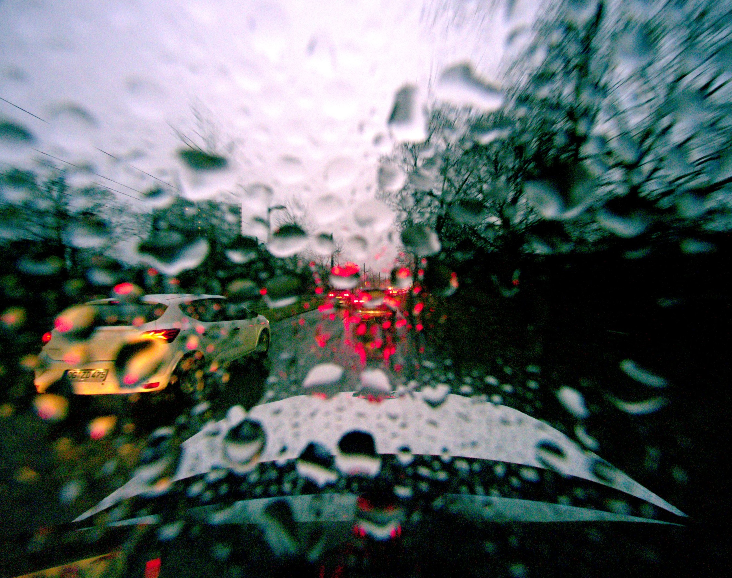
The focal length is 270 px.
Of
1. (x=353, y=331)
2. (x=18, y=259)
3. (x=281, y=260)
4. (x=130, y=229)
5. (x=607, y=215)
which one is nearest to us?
(x=607, y=215)

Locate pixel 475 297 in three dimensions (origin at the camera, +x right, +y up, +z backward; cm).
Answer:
(443, -41, -1162)

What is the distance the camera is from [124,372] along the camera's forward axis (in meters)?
2.96

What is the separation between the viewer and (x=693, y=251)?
506cm

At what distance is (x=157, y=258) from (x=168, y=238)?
647 inches

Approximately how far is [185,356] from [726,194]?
38.8ft

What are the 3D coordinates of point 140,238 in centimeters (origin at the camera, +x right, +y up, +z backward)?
(-2625, 547, -3112)

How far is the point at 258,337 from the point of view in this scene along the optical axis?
5641 mm

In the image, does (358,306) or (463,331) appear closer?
(463,331)

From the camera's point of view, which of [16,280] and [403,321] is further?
[16,280]

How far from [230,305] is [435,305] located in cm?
1204

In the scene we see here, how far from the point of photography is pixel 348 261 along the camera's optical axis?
50.4 meters

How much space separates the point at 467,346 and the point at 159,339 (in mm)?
5567

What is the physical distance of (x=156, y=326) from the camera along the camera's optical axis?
339 centimetres

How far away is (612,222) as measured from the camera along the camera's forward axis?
821cm

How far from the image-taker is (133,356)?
10.0 ft

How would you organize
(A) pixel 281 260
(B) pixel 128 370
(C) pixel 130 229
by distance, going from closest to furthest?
1. (B) pixel 128 370
2. (C) pixel 130 229
3. (A) pixel 281 260

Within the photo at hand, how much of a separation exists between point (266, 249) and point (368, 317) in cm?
3356

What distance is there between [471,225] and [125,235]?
3582 cm

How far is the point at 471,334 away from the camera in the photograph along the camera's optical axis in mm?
7077

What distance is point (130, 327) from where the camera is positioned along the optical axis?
3.16 m

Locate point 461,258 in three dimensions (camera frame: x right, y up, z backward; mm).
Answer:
(8283, 2582, -25140)

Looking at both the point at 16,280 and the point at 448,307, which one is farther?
the point at 16,280
